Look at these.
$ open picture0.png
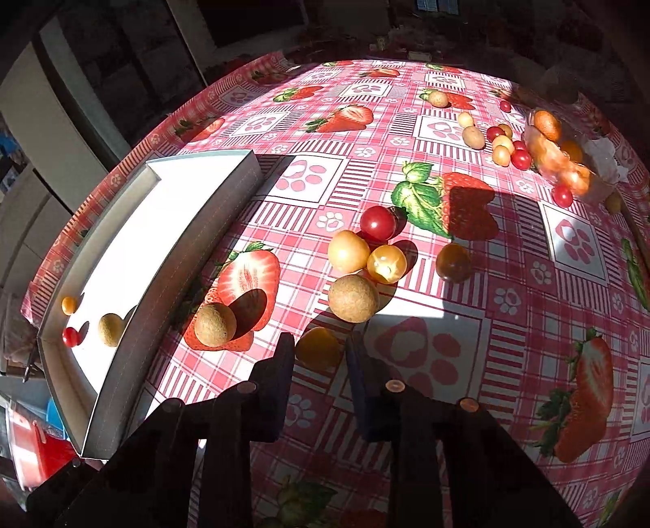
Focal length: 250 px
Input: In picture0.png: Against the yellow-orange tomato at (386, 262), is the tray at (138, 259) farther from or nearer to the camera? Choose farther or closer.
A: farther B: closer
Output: A
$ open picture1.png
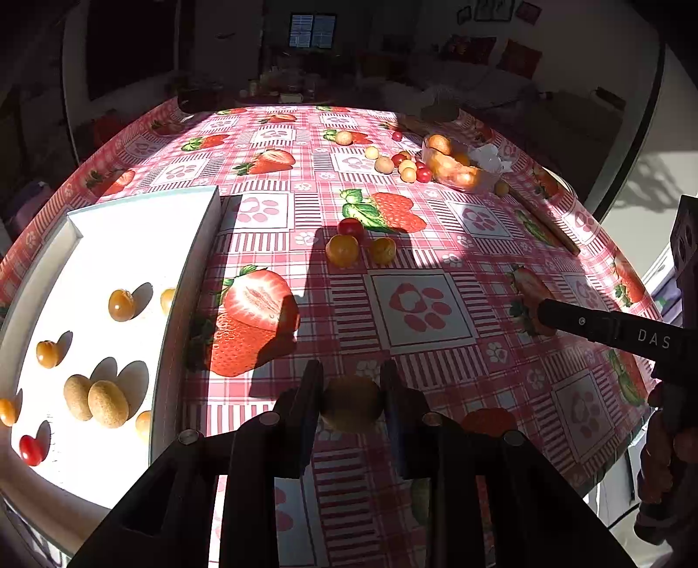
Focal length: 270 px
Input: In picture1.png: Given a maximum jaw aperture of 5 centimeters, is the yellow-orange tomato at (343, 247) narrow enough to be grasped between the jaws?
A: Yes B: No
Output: A
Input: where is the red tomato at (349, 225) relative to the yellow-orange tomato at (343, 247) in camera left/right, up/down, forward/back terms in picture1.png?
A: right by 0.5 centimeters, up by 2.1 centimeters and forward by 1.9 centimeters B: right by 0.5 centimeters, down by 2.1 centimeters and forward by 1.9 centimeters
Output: A
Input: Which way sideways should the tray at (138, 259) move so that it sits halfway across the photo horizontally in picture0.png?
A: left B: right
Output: B
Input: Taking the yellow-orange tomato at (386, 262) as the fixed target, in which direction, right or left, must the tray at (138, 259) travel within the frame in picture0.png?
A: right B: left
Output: A
